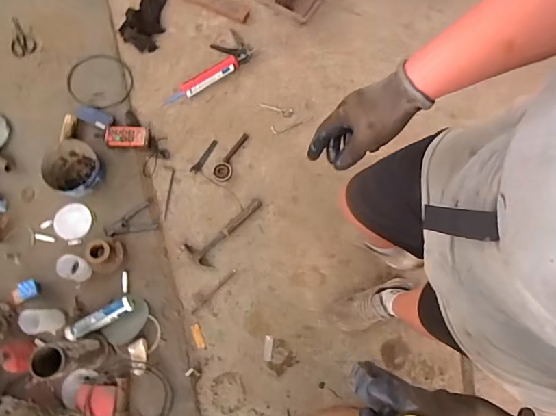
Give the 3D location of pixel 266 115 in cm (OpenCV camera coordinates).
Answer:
(-4.4, -36.1, 159.1)

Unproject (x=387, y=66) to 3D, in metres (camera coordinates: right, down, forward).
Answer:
(0.458, -0.590, 1.694)

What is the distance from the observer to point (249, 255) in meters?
1.43

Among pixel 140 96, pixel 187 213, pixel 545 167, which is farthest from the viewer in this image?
pixel 140 96

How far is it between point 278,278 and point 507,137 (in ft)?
3.39

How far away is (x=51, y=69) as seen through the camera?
1.70m

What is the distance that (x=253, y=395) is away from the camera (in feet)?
4.25

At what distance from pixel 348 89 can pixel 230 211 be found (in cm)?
69.4

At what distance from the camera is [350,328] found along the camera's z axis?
1.33 meters

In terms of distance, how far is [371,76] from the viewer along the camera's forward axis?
1.67m

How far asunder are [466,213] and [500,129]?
7.45 inches

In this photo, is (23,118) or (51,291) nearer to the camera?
(51,291)

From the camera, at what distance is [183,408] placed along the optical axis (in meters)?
1.27

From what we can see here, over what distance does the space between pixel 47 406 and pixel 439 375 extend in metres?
1.25

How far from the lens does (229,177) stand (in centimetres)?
151.1

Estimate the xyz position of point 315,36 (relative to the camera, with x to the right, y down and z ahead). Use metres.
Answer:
(0.154, -0.708, 1.676)

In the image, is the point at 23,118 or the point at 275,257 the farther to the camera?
the point at 23,118

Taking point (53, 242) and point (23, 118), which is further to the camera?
point (23, 118)

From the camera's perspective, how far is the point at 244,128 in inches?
61.96

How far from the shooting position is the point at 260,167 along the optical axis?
1.53 metres

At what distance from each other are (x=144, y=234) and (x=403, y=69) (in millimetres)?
1164

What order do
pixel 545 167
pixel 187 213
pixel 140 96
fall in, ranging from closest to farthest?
1. pixel 545 167
2. pixel 187 213
3. pixel 140 96

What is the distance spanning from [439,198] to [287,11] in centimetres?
134.1
